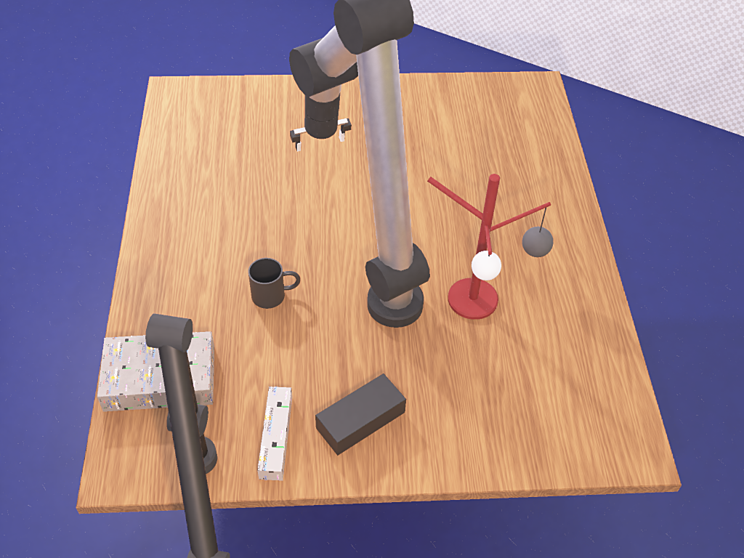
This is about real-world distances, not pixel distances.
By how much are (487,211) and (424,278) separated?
0.207m

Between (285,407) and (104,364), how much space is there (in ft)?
1.225

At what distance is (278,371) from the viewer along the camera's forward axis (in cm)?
183.7

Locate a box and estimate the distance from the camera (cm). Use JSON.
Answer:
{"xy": [275, 434], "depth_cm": 170.2}

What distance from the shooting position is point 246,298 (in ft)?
6.417

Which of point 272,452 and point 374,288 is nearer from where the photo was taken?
point 272,452

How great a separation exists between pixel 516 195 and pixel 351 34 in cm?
82.3

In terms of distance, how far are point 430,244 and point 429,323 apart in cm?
22.9

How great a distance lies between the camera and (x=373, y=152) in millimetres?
1639

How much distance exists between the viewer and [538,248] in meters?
1.888

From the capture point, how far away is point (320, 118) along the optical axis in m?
1.798

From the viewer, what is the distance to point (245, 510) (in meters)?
2.454

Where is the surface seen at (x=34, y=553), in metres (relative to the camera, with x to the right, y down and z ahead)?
(-0.896, 0.728, 2.364)

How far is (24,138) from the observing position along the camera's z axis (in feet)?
11.111

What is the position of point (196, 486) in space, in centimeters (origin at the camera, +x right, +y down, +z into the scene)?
(-27.5, 32.5, 139.3)

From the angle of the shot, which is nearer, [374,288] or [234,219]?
[374,288]

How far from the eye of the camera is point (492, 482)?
1.690 m

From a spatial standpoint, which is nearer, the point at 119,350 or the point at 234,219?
the point at 119,350
